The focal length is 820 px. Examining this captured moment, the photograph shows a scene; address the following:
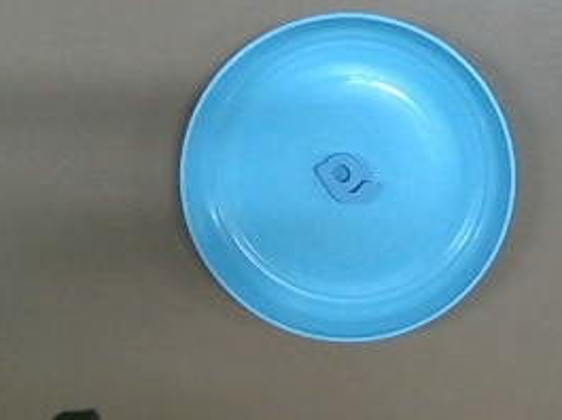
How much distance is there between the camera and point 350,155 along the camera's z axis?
49.5 cm

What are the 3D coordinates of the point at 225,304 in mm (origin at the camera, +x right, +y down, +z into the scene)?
(-33, 58, 536)

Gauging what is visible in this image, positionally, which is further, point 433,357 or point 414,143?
point 433,357

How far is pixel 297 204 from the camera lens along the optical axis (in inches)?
20.02

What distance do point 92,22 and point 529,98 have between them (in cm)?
26.8

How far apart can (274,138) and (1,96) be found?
16.9 centimetres

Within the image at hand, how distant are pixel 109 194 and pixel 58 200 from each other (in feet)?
0.105

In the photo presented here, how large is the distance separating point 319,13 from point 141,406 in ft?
0.904

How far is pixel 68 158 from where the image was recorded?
52.6 cm

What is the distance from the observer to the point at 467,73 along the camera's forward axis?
463 mm

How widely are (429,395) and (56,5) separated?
13.21 inches

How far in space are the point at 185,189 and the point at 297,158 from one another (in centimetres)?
6.9

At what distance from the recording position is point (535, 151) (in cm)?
48.9

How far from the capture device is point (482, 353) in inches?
20.61

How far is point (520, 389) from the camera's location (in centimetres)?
52.6

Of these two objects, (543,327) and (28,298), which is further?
(28,298)

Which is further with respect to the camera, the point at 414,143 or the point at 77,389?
the point at 77,389

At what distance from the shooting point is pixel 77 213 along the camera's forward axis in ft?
1.752

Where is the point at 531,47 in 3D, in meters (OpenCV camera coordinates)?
(0.151, -0.098, 0.475)

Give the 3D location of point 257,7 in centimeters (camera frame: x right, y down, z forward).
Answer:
(-1.4, -12.2, 49.0)

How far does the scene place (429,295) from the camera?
0.501 m
